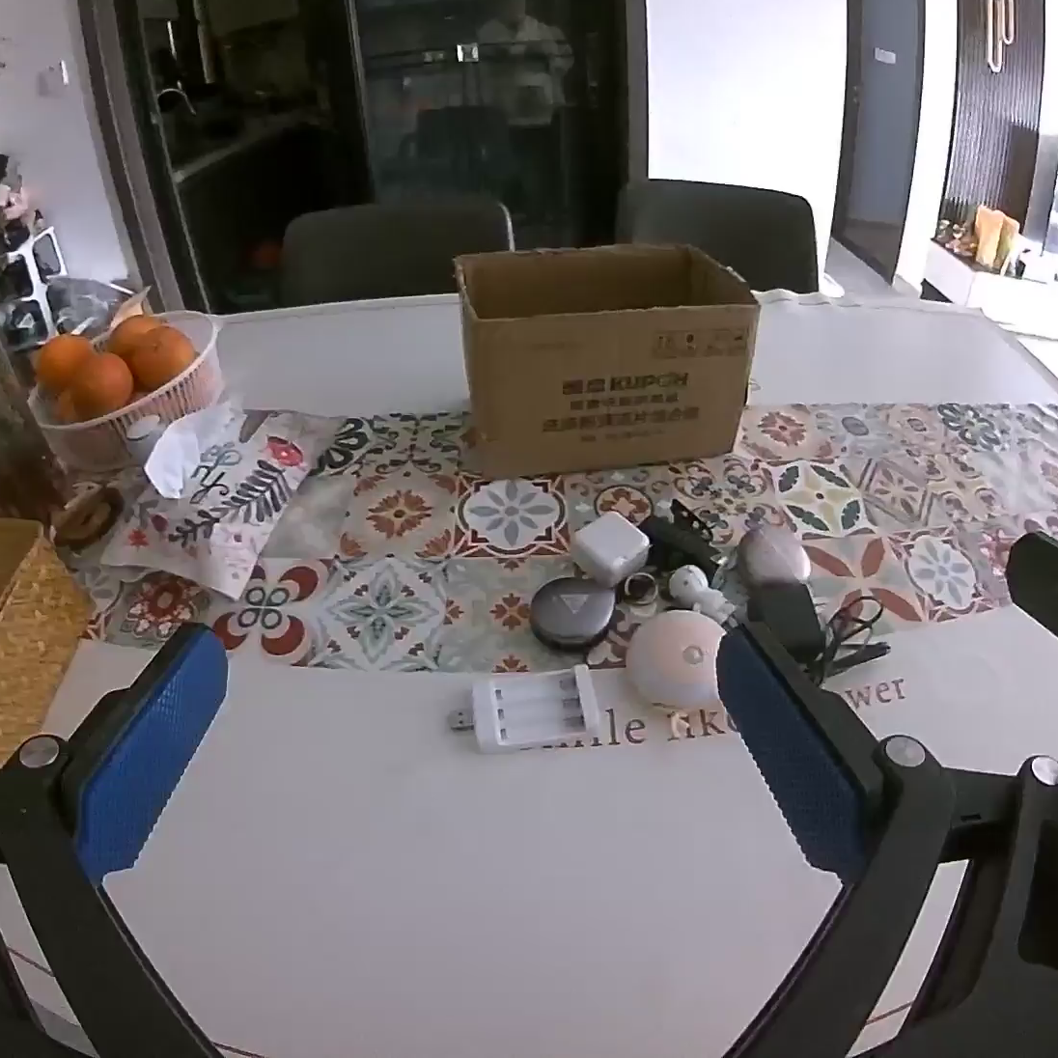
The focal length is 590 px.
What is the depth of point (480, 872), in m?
0.27
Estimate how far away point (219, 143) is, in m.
2.39
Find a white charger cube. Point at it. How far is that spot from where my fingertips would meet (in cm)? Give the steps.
Where the fingertips would meet: pixel (470, 614), depth ≈ 13.1 cm
White charger cube: pixel (609, 545), depth ≈ 41.0 cm
Forward = object depth − fingertip depth = 41.0 − 13.1 = 27.9 cm
Right of the fingertips ≈ 9.8 cm
Down from the fingertips ≈ 2.6 cm
Straight-line distance = √(forward² + right² + down²) = √(27.9² + 9.8² + 2.6²) = 29.7 cm
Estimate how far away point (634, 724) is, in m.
0.33
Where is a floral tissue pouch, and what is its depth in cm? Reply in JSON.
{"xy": [207, 537], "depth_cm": 40.9}
